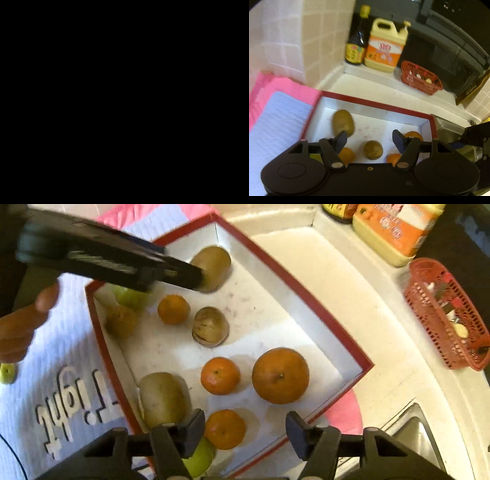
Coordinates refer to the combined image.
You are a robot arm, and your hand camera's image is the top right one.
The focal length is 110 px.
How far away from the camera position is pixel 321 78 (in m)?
0.354

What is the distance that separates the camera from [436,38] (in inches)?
13.55

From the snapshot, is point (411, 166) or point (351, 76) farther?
point (351, 76)

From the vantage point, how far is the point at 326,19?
22.3 cm

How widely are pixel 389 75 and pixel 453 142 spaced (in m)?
0.389

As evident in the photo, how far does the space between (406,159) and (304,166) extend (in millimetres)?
64

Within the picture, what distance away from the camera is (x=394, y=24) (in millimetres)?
350

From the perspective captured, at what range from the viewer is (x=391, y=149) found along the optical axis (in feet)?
0.878

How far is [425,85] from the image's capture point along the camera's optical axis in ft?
1.398

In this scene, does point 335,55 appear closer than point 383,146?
No

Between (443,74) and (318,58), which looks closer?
(318,58)

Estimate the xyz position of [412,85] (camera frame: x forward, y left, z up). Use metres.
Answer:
(0.449, -0.185, 0.080)

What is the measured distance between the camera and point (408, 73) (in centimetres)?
41.8

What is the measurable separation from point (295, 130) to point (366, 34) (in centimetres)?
42.2

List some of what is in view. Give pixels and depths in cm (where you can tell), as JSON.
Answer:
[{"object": "dark sauce bottle", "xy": [357, 44], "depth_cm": 40.1}, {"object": "kiwi", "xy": [343, 122], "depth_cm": 23.5}, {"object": "red basket", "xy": [421, 77]}, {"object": "round brown fruit", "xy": [373, 149], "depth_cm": 22.5}, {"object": "yellow jug", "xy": [385, 46], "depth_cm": 39.6}]

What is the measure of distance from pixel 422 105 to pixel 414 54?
237 millimetres

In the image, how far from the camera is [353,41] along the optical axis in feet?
1.309

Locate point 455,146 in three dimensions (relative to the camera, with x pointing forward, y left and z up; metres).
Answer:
(0.158, -0.168, -0.081)
